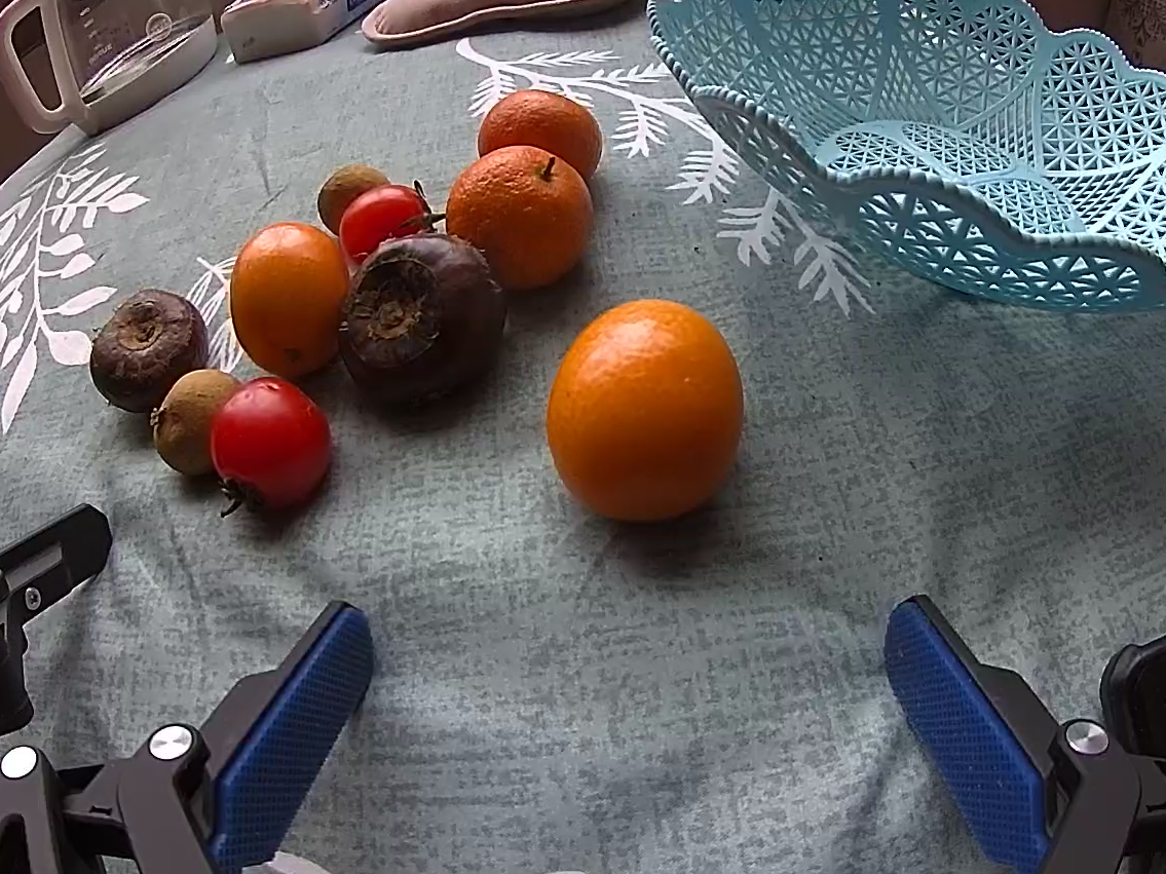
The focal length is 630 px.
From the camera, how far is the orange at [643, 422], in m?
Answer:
About 0.107 m.
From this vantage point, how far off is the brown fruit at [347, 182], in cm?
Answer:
Roughly 17.7 cm.
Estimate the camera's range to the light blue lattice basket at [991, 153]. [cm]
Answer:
It's about 20.3 cm away.
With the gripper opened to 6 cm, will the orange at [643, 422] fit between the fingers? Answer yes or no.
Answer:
Yes.
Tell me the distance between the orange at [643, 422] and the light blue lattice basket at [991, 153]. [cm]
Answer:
Straight line: 20.5 cm.
